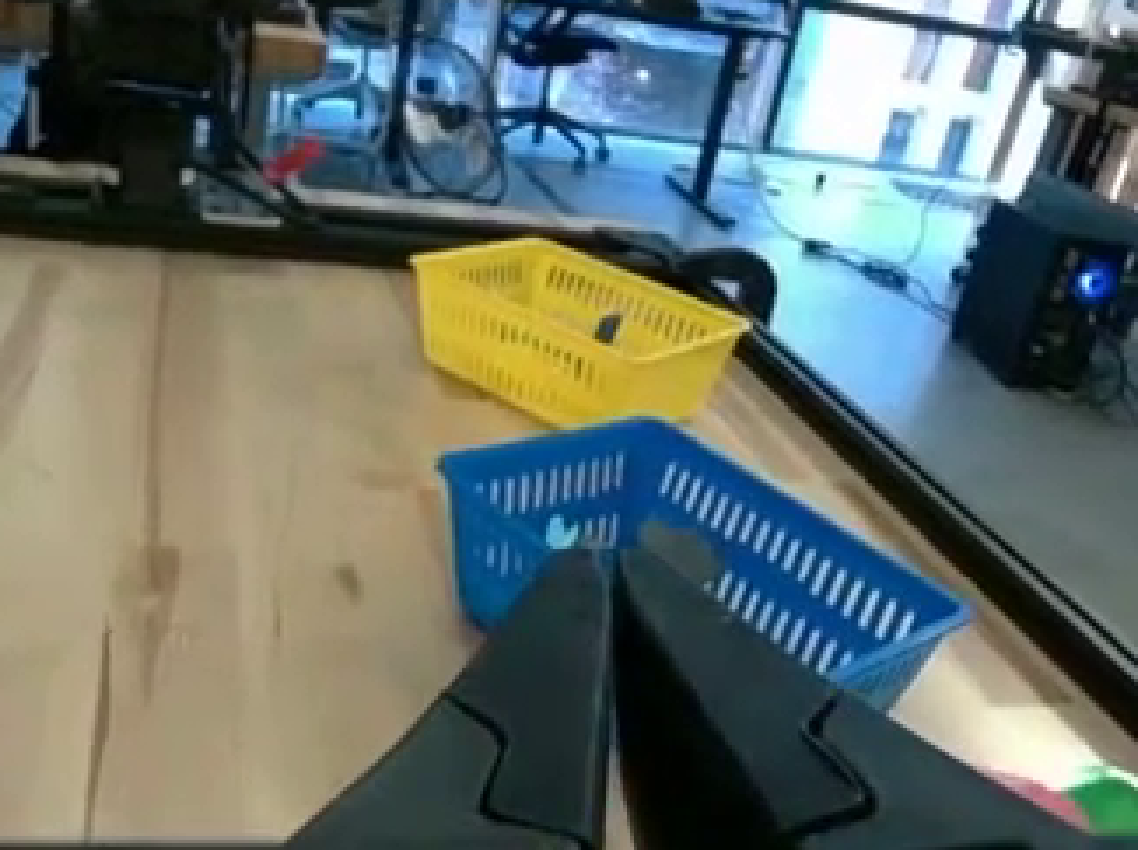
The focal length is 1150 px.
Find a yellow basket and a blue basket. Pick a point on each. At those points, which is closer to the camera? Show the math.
Yellow basket: at (572, 337), depth ~ 54.3 cm
Blue basket: at (859, 617), depth ~ 39.4 cm
Compare the depths: 39.4 < 54.3
Answer: blue basket
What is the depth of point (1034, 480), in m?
2.796
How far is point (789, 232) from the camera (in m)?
4.334
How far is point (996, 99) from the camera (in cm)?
451.8
